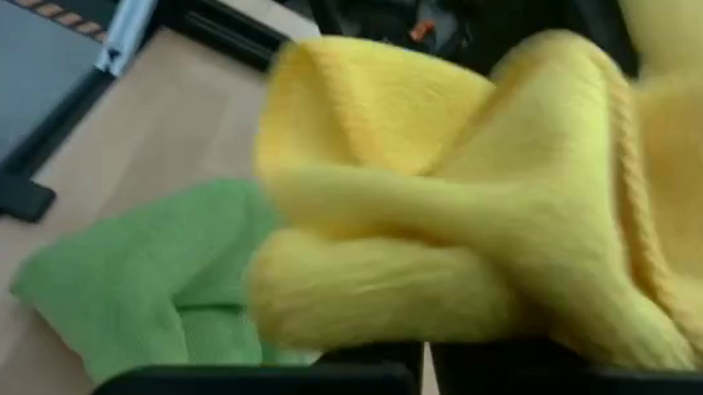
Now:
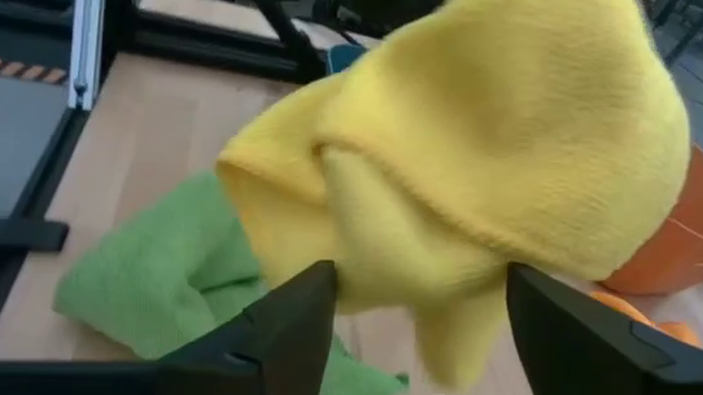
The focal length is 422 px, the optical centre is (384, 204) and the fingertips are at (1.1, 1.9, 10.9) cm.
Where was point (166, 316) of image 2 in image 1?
[135, 334]
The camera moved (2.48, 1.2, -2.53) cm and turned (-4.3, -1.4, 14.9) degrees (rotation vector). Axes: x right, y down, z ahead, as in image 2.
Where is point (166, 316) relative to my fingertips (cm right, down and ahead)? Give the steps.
Same point in image 1: (135, 334)
Lens distortion: small
Corrected for the turn = (135, 334) rotated by (4.3, 1.4, -14.9) degrees = (191, 355)
Disparity in y = 355 - 316 = 39 px
Pixels from centre = 355 - 204 = 151 px
Depth = (focal length · move down - pixels from centre · move ahead) / disparity = (422 · 1.2 - 151 · (-2.53)) / 39 = (506.4 - (-382.03)) / 39 = 888.43 / 39 = 22.8 cm
Right of the camera = (x - centre x) · depth / focal length = (166 - 384) · 22.8 / 422 = -11.8 cm
Down from the camera = (y - centre y) · depth / focal length = (316 - 204) · 22.8 / 422 = 6.1 cm
Offset = (right, down, depth) - fingertips = (-11.8, 6.1, 22.8) - (1.1, 1.9, 10.9) = (-12.9, 4.2, 11.9) cm
Between the fingers? no
